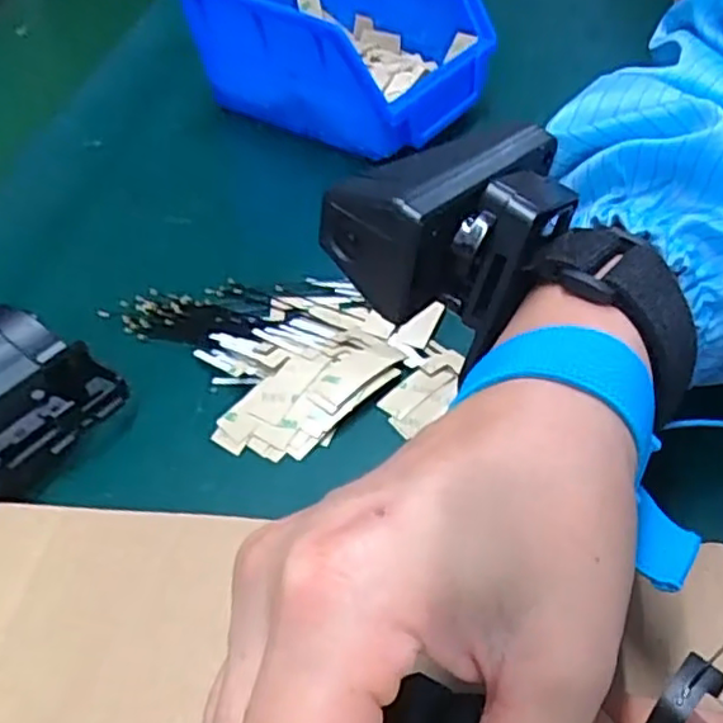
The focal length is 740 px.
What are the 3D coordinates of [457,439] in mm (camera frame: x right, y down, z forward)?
(20, 16, 146)

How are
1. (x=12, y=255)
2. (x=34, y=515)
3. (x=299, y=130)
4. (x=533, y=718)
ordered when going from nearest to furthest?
1. (x=533, y=718)
2. (x=34, y=515)
3. (x=12, y=255)
4. (x=299, y=130)

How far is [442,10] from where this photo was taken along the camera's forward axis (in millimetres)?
460

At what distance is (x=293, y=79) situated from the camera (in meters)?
0.429

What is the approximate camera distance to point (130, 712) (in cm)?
21.8

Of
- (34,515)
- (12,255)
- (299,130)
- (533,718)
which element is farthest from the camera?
(299,130)

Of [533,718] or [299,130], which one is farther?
[299,130]

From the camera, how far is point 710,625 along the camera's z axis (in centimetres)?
20.8

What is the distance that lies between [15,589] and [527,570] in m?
0.187

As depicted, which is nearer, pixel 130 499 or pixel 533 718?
pixel 533 718

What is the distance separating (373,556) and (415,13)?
425 mm

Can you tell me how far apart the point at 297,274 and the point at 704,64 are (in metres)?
0.193

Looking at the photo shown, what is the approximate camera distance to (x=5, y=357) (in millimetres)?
287

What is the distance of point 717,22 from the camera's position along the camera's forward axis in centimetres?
24.0

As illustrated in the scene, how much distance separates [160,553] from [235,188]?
22.5cm

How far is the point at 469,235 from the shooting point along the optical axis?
0.186 metres

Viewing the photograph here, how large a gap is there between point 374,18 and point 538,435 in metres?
0.407

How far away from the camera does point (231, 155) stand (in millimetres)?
450

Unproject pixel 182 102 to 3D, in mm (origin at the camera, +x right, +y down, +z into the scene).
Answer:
(-94, -144, 495)

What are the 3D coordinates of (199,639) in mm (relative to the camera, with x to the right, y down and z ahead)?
(-46, 86, 229)

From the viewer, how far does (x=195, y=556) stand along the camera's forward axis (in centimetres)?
25.2

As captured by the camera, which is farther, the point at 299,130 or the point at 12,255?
the point at 299,130

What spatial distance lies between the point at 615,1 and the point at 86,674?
584mm
